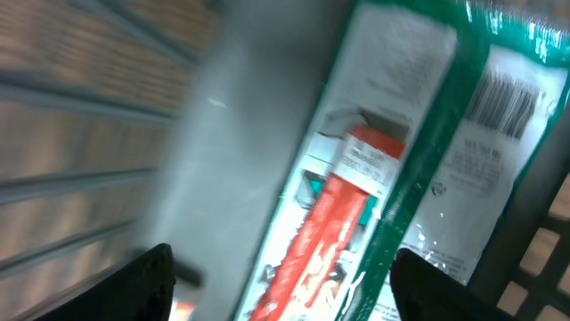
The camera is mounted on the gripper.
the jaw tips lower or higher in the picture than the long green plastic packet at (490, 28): lower
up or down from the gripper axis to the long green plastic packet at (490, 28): up
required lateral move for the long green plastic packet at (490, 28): right
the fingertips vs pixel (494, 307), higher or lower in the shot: higher
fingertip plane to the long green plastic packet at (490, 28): 12 cm
